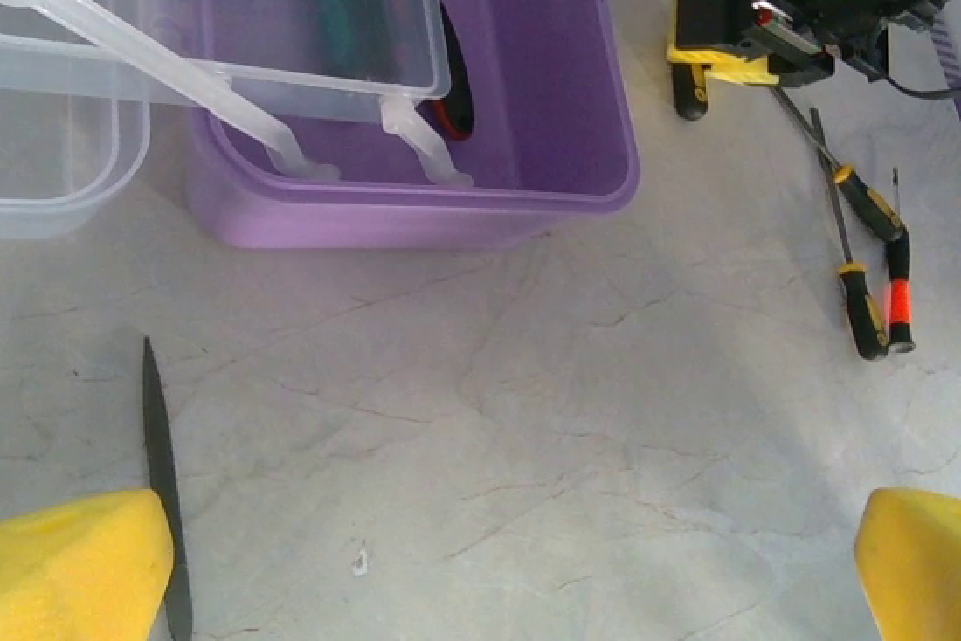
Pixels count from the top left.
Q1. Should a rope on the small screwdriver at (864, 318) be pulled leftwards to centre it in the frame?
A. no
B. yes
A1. B

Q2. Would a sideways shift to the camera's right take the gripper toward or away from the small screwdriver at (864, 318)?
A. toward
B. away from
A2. A

